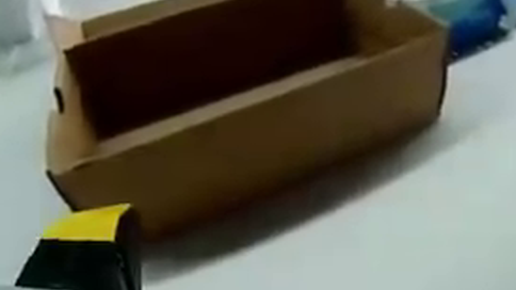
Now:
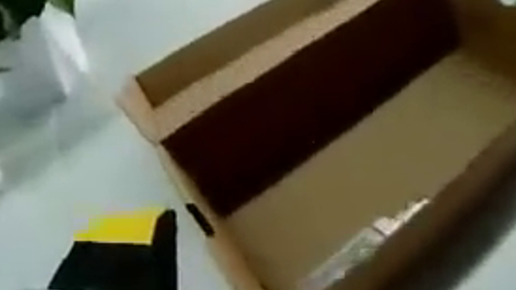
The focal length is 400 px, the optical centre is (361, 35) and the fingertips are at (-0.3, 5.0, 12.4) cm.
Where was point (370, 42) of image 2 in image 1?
[261, 22]
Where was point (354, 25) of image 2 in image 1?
[247, 2]
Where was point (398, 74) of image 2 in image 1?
[289, 62]
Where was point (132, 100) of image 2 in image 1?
[65, 28]
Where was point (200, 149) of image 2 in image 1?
[96, 69]
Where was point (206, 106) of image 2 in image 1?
[108, 34]
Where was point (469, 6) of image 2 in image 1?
[366, 13]
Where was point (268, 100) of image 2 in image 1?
[163, 49]
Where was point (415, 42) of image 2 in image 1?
[308, 37]
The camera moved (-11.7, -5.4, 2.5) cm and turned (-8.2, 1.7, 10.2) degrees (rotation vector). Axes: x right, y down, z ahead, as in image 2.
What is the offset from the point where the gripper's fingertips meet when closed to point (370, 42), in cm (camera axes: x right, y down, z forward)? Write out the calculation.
Match in image 1: (261, 22)
Lens distortion: small
Corrected for the turn = (261, 22) rotated by (8.2, -1.7, -10.2) degrees = (241, -17)
Parallax in x = 241 − 370 = -129 px
Pixels from centre = 241 − 361 = -120 px
Depth = (focal length × move right − pixels from centre × move ahead) / parallax = (400 × (-11.7) − (-120) × 2.5) / (-129) = (-4680 − (-300)) / (-129) = -4380 / (-129) = 34.0 cm
Right of the camera = (x − centre x) × depth / focal length = (370 − 361) × 34.0 / 400 = 0.8 cm
Down from the camera = (y − centre y) × depth / focal length = (42 − 35) × 34.0 / 400 = 0.6 cm
From the fingertips = (right, down, depth) − fingertips = (0.8, 0.6, 34.0) − (-0.3, 5.0, 12.4) = (1.1, -4.4, 21.6) cm
Between the fingers? no
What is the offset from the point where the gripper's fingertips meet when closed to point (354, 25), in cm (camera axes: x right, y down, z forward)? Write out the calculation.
Match in image 1: (247, 2)
Lens distortion: small
Corrected for the turn = (247, 2) rotated by (8.2, -1.7, -10.2) degrees = (222, -34)
Parallax in x = 222 − 354 = -132 px
Pixels from centre = 222 − 361 = -139 px
Depth = (focal length × move right − pixels from centre × move ahead) / parallax = (400 × (-11.7) − (-139) × 2.5) / (-132) = (-4680 − (-347.5)) / (-132) = -4332.5 / (-132) = 32.8 cm
Right of the camera = (x − centre x) × depth / focal length = (354 − 361) × 32.8 / 400 = -0.6 cm
Down from the camera = (y − centre y) × depth / focal length = (25 − 35) × 32.8 / 400 = -0.8 cm
From the fingertips = (right, down, depth) − fingertips = (-0.6, -0.8, 32.8) − (-0.3, 5.0, 12.4) = (-0.3, -5.8, 20.4) cm
Between the fingers? no
